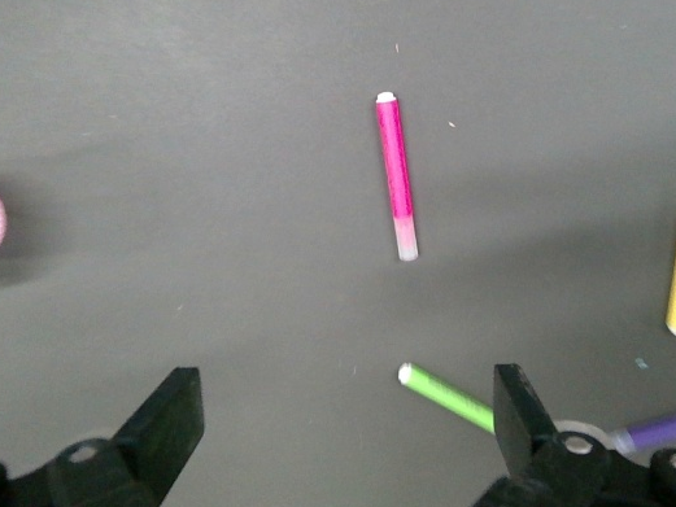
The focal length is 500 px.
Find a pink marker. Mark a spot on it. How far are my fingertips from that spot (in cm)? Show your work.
Where the fingertips would meet: pixel (350, 399), depth: about 16.4 cm
Pink marker: pixel (387, 103), depth: about 38.6 cm
Ahead = object depth - fingertip depth = 38.6 - 16.4 = 22.2 cm
Right of the fingertips: about 1.5 cm
Down from the fingertips: about -14.4 cm
Straight-line distance = sqrt(ahead^2 + right^2 + down^2) = sqrt(22.2^2 + 1.5^2 + (-14.4)^2) = 26.5 cm
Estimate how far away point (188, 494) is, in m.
0.467
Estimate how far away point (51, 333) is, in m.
0.430
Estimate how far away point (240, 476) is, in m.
0.464
